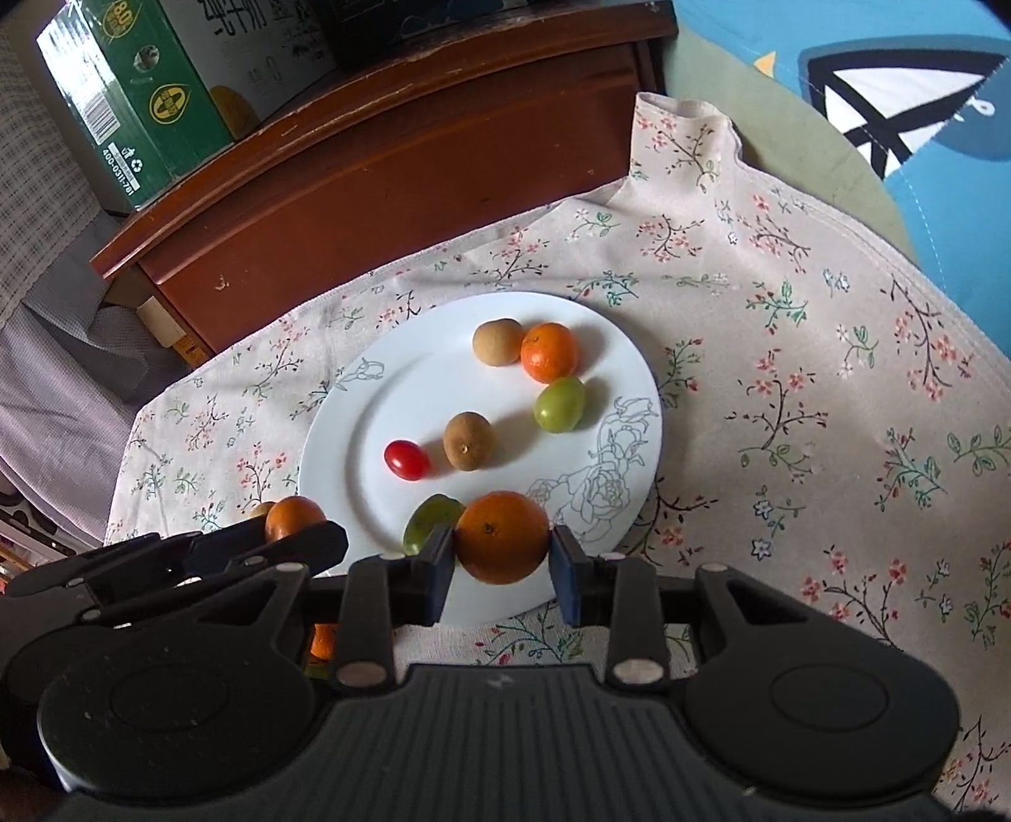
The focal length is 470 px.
The width of the red cherry tomato is 26 mm.
Edge to edge, the green grape spans 26 mm.
From the viewpoint of this photo, the white plate is 274 mm away.
